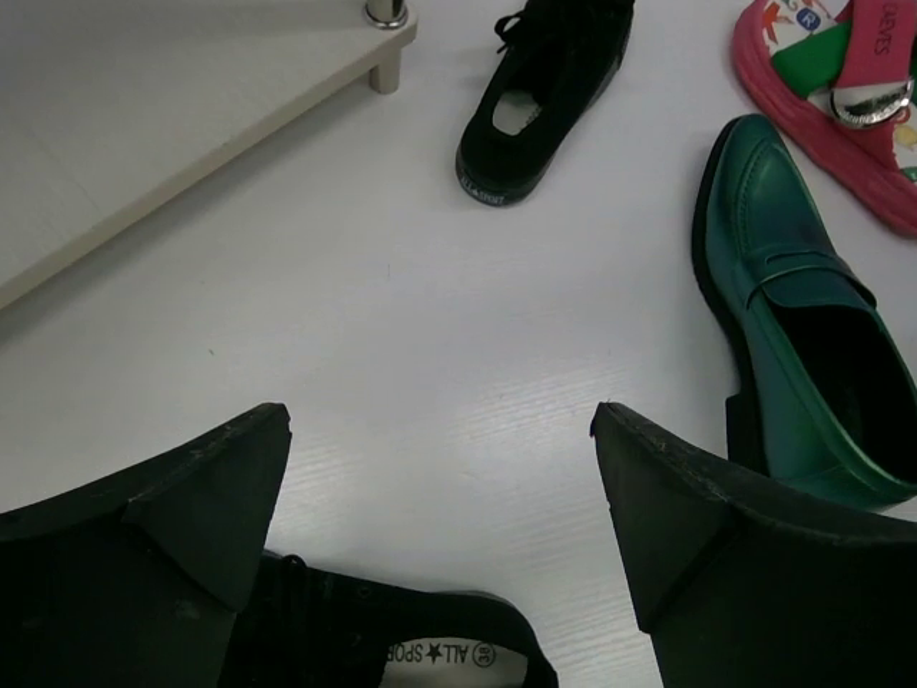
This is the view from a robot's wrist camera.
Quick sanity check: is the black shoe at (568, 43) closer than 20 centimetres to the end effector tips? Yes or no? no
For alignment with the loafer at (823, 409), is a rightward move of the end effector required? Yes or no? yes
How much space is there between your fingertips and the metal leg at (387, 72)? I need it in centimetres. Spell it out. thirty-five centimetres
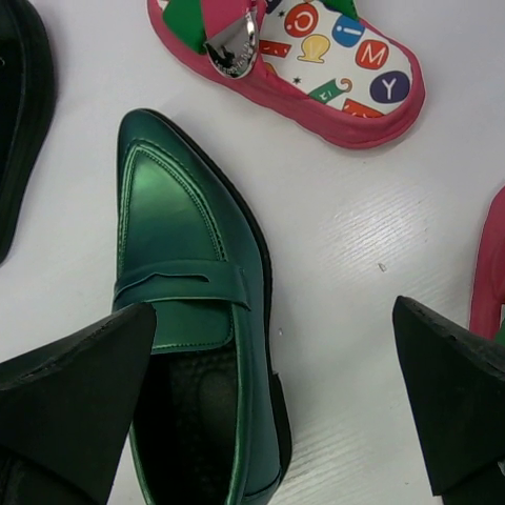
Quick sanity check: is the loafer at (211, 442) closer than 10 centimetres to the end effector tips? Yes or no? no
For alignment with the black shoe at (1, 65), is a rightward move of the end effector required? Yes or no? no
